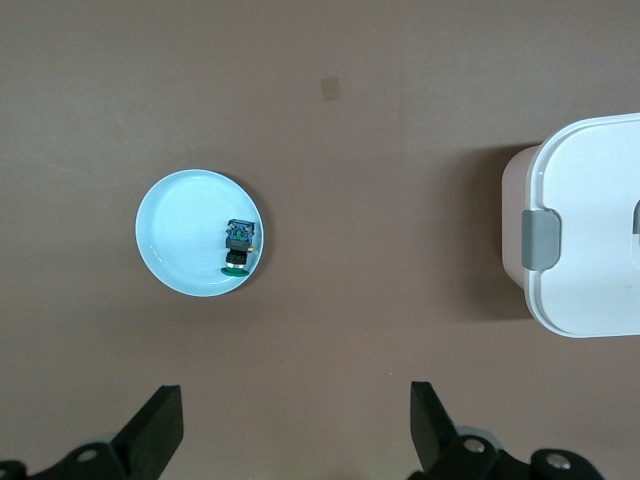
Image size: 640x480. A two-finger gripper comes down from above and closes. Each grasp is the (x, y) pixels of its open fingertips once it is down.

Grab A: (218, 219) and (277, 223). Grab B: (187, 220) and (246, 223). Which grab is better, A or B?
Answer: A

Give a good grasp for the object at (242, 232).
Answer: [[220, 242], [275, 239]]

